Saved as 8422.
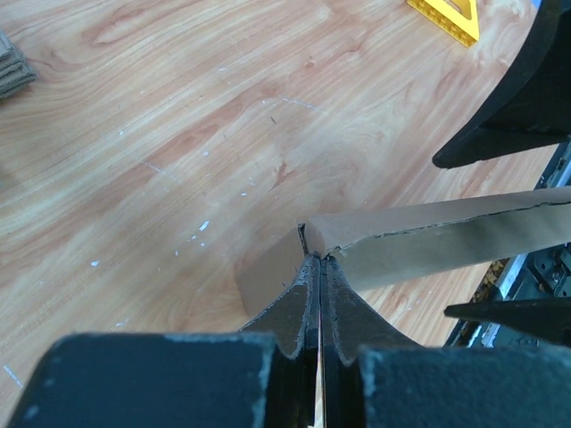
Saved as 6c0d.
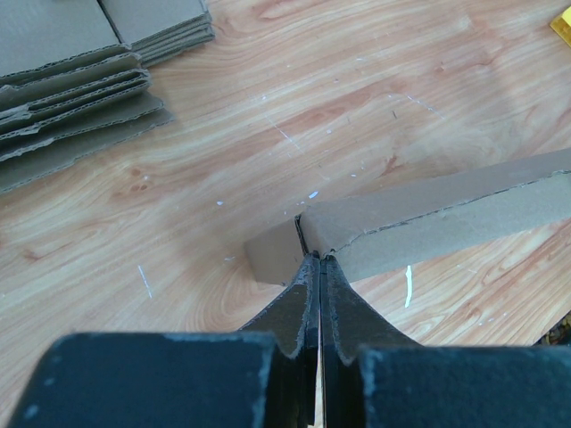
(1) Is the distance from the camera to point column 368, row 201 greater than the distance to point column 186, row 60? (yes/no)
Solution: No
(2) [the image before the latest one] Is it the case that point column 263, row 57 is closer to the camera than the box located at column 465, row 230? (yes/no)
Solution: No
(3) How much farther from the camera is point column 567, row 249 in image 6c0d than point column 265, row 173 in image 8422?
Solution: 4.7 cm
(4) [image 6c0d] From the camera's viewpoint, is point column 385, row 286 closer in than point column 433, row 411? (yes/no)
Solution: No
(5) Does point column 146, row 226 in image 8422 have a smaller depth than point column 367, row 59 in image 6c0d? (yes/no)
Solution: Yes
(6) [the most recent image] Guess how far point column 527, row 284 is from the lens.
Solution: 33.1 cm
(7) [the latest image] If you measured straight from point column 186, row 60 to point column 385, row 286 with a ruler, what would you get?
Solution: 22.7 cm
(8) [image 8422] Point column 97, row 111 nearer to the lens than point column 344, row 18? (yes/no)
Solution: Yes
